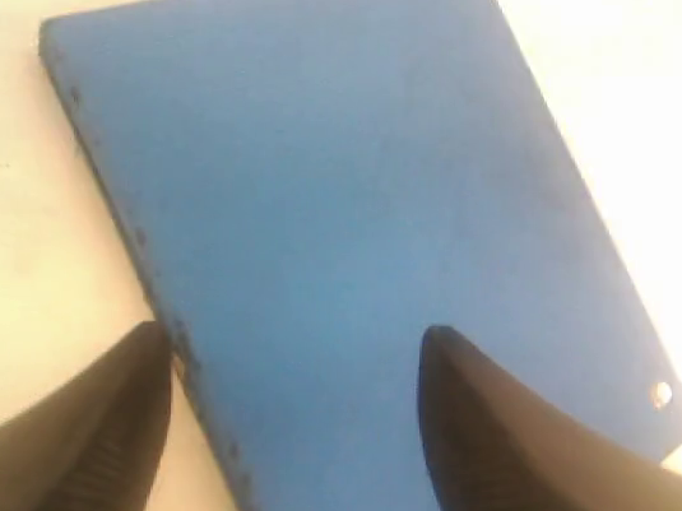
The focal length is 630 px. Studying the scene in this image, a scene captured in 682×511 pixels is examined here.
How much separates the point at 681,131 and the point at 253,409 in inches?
9.25

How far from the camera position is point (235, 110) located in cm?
18.2

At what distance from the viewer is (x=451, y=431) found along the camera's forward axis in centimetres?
10.7

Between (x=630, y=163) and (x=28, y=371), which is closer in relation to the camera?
(x=28, y=371)

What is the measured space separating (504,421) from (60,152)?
0.133m

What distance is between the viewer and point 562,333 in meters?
0.221

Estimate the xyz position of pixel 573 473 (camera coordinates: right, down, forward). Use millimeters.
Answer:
(26, 24, 73)

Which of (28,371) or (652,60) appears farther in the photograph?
(652,60)

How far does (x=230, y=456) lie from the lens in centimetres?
16.2

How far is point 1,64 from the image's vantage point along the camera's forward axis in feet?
0.532

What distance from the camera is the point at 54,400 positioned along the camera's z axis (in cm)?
8.5

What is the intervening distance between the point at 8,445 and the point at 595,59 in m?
0.273

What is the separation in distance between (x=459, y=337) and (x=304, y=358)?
0.216 ft

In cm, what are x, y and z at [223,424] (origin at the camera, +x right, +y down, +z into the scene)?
(-3.0, 4.3, 16.2)

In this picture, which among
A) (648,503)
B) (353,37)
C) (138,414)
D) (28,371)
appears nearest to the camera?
(648,503)

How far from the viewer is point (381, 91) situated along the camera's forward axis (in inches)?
8.18

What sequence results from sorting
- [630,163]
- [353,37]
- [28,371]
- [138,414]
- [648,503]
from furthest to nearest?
[630,163] > [353,37] > [28,371] > [138,414] > [648,503]

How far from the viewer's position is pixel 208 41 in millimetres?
184

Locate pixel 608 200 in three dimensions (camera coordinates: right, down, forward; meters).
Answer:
(0.106, -0.022, 0.255)

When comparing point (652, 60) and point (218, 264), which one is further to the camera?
point (652, 60)

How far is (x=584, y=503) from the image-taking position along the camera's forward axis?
0.065 m

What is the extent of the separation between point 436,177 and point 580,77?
0.102 meters

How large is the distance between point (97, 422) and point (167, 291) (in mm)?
85
